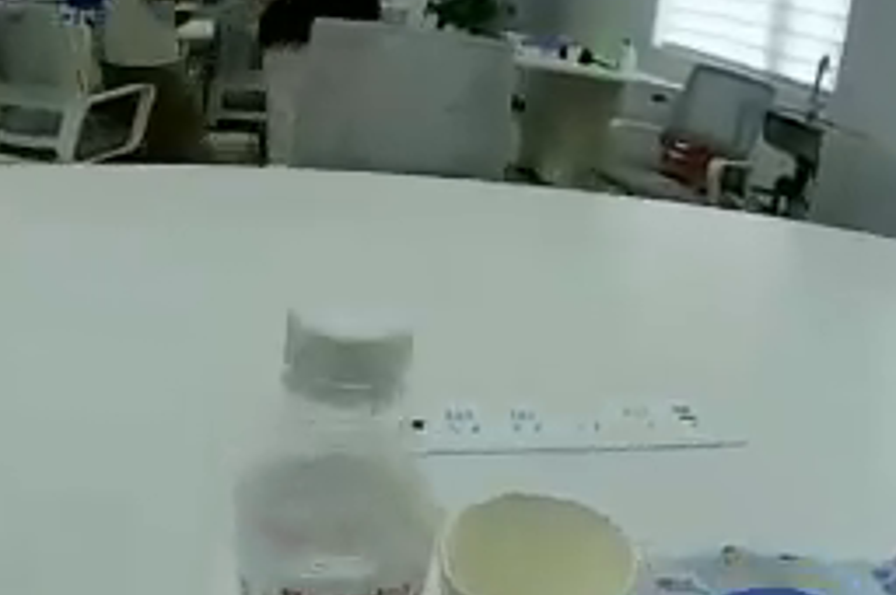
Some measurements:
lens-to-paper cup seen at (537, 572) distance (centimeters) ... 26
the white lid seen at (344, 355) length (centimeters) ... 3
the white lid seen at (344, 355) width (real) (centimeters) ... 2
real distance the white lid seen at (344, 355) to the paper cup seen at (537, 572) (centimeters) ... 14
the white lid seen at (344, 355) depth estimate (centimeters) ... 17
